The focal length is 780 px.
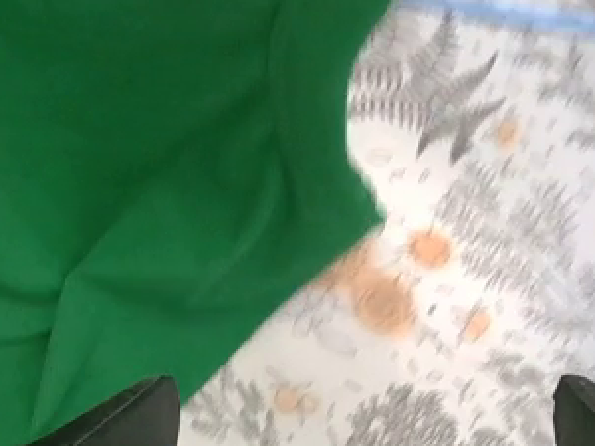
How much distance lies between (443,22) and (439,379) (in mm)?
196

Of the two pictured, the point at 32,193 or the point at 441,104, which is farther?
the point at 441,104

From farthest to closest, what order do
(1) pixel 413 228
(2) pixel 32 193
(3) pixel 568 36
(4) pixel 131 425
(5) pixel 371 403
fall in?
(3) pixel 568 36, (1) pixel 413 228, (5) pixel 371 403, (2) pixel 32 193, (4) pixel 131 425

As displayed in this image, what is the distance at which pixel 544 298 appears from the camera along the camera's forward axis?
40.2 centimetres

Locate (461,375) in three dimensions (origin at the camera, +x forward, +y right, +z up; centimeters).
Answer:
(38.3, 8.3, -7.7)

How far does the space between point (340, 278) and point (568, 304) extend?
125 mm

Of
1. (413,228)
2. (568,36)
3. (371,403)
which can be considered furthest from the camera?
(568,36)

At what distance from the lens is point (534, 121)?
429 millimetres

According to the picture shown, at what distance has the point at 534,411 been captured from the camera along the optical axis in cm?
38.5

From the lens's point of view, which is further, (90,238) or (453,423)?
(453,423)

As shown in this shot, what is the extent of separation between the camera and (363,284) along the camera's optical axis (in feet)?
1.273

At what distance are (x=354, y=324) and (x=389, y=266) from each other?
0.035 metres

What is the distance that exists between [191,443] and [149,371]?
0.046 metres

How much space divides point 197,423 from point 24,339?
0.275 feet

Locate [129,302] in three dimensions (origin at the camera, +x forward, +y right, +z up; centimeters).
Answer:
(33.2, -7.0, -3.4)

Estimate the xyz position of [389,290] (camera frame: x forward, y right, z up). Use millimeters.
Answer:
(389, 47, -34)

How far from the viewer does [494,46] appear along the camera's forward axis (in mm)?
437

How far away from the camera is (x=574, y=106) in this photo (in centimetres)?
43.6

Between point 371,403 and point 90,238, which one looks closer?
point 90,238

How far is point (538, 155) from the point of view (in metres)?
0.423

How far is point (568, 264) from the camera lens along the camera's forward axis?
40.9cm

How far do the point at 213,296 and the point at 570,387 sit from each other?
0.702 feet

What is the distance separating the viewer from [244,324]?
345 mm
